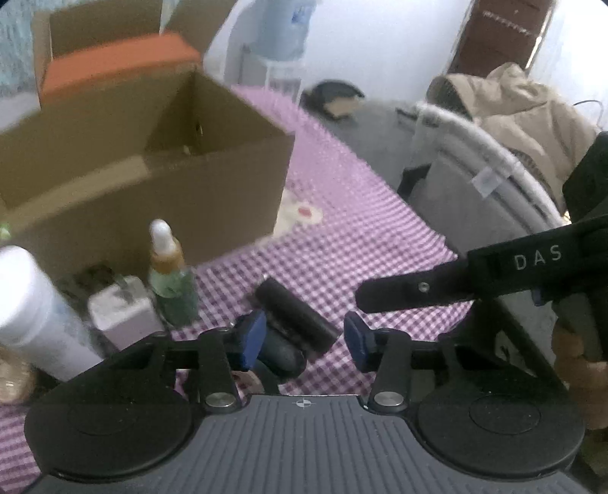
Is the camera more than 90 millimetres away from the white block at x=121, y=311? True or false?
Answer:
true
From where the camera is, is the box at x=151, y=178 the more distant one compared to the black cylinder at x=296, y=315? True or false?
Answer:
false
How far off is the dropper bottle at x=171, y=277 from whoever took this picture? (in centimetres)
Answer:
16.0 centimetres
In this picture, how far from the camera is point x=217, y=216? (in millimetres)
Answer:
208 millimetres
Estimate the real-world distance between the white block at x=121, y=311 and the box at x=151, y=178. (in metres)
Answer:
0.086 metres
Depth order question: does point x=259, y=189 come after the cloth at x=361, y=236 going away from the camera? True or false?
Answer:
false
